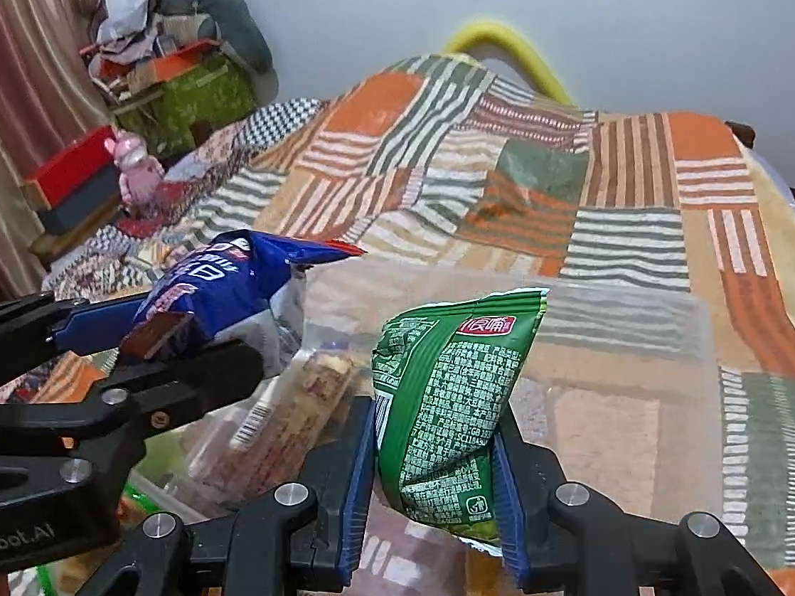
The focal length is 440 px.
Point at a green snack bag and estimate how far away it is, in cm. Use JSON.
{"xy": [454, 397], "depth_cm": 10.0}
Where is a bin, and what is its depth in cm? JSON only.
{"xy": [617, 318], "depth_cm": 26.9}
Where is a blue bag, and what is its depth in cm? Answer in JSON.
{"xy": [226, 290], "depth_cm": 12.6}
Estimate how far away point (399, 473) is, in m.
0.100
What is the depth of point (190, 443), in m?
0.244
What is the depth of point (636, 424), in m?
0.204
